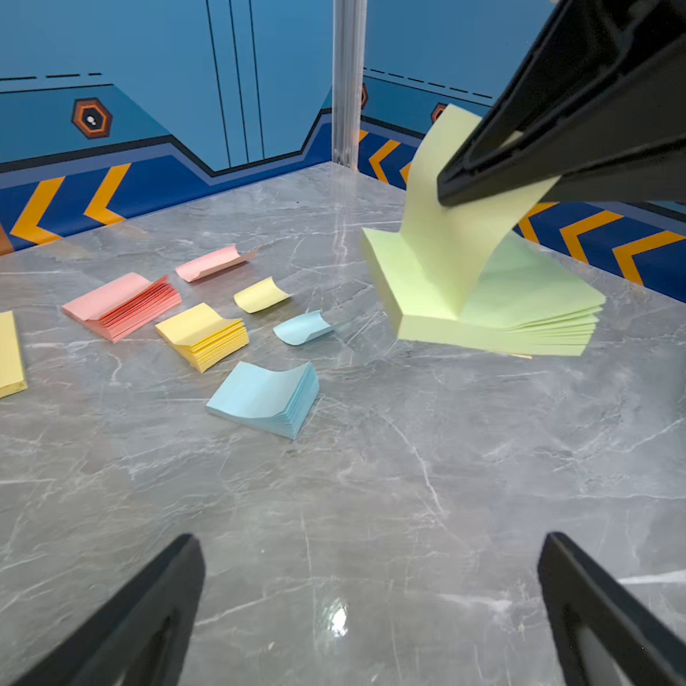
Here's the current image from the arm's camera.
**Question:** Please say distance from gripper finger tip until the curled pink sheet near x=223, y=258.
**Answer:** 17.1 inches, roughly.

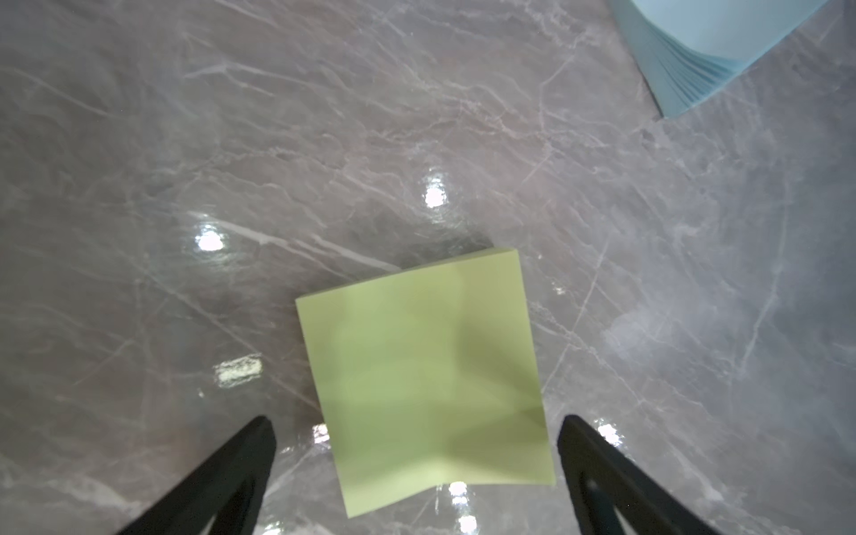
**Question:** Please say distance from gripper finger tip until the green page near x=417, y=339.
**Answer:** 1.1 inches, roughly.

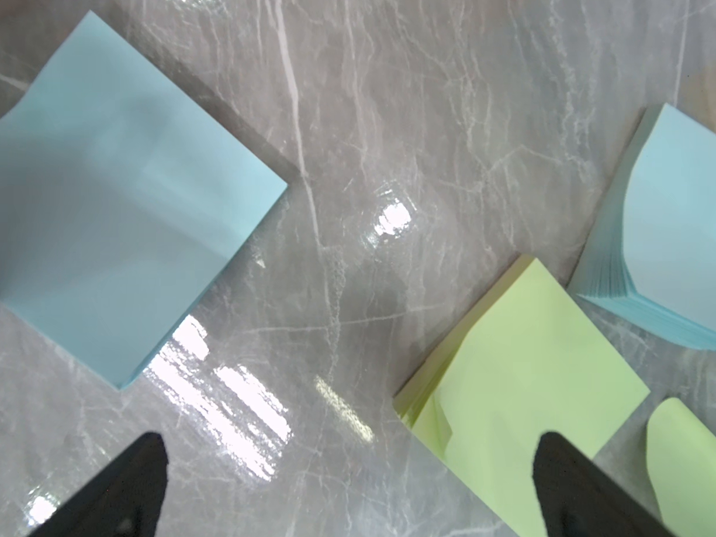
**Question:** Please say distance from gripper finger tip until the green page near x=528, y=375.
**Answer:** 3.5 inches, roughly.

